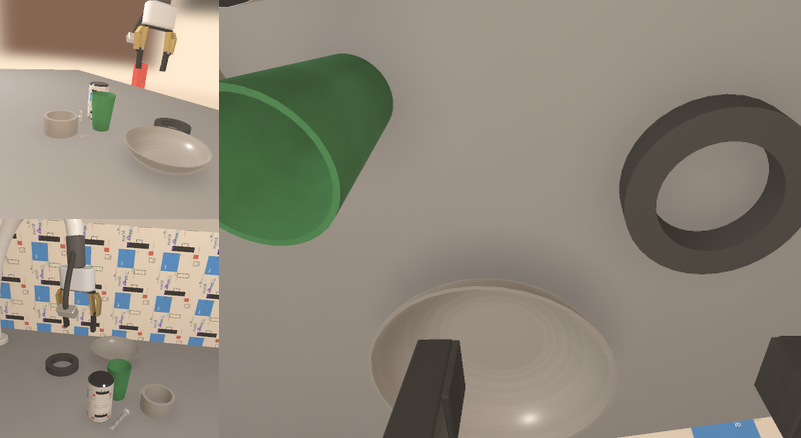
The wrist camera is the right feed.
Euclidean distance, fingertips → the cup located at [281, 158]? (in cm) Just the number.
20.6
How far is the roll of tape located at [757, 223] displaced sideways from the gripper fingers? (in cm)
right by 12.8
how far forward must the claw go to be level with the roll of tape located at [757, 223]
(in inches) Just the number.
6.6
